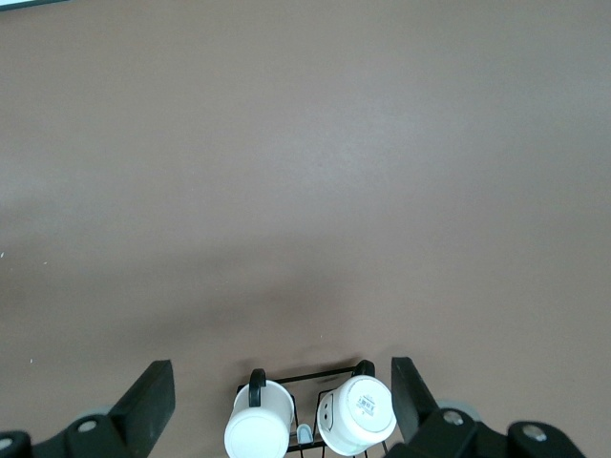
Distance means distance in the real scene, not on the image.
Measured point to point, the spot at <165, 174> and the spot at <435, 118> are 45 centimeters apart.
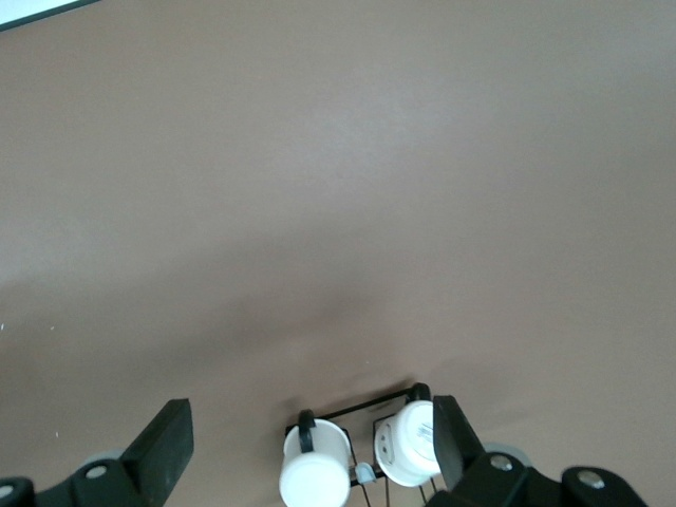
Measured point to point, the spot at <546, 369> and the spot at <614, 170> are 33 centimeters apart.
